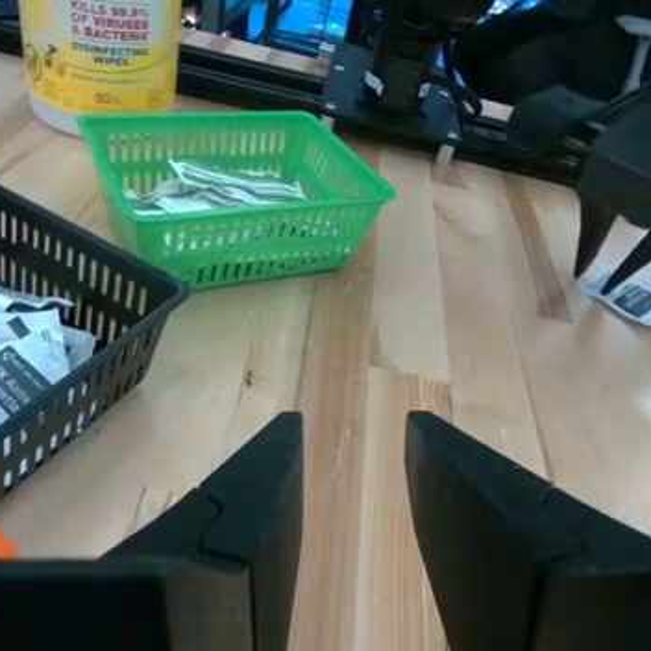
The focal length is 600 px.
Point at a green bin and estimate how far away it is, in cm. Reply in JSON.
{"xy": [232, 246], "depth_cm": 31.9}
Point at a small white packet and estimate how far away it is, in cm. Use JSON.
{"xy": [638, 304], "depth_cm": 41.4}
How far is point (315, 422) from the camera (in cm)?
28.1
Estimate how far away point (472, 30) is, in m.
0.50
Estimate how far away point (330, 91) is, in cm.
54.0
